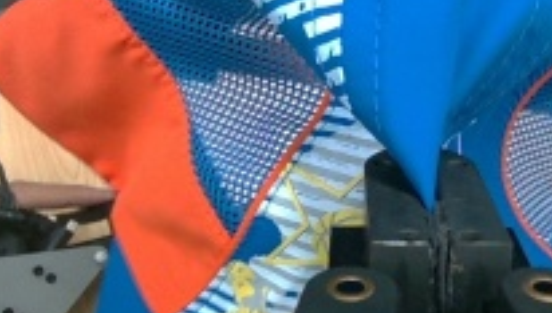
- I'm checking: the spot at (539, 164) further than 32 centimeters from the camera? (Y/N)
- N
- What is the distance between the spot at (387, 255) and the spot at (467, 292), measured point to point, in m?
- Approx. 0.012 meters
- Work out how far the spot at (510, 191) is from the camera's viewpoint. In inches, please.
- Approx. 5.3 inches
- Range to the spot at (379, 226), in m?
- Approx. 0.084 meters
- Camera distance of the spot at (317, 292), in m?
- Approx. 0.070 meters
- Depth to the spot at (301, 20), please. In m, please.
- Approx. 0.104 meters
